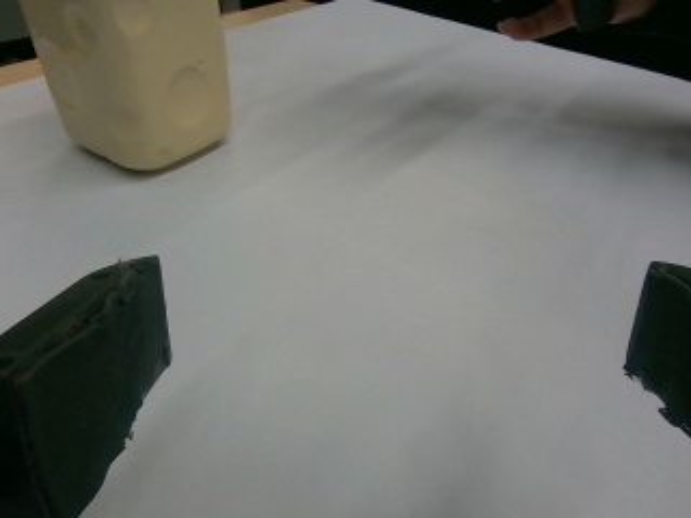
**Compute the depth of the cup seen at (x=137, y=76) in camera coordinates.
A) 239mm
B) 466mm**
A

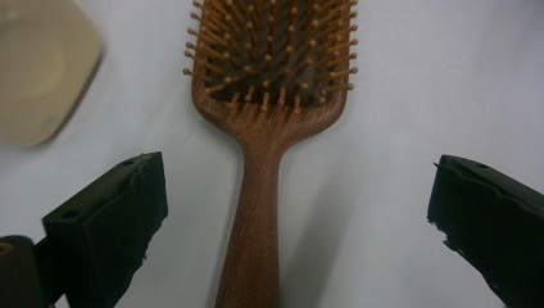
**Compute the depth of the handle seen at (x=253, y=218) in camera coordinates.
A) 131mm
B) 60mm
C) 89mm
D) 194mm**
A

